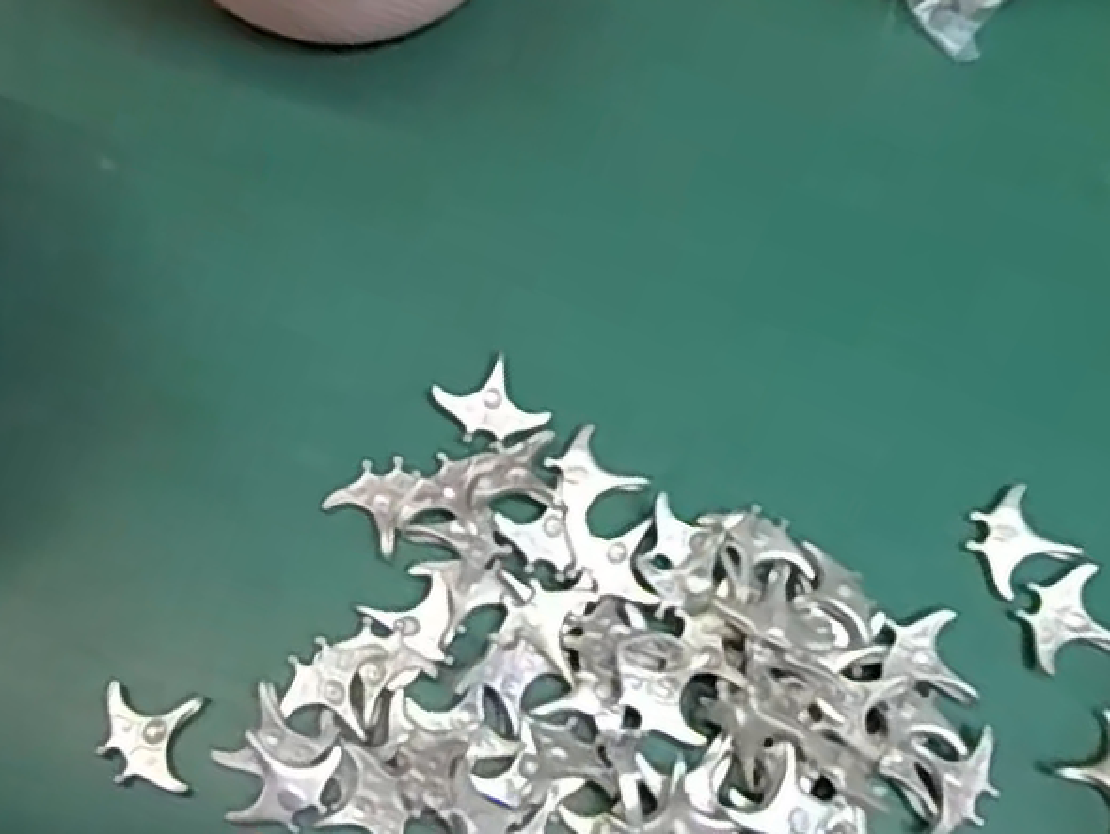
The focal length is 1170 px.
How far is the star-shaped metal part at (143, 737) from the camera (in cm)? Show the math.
Endpoints: (194, 697), (179, 795)
True size ≈ 2.5 cm
Size in the image = √((194 - 179)² + (795 - 697)²) = 99 px
Distance from the camera = focal length · true size / size in the image = 1170 · 2.5 / 99 = 29.5 cm
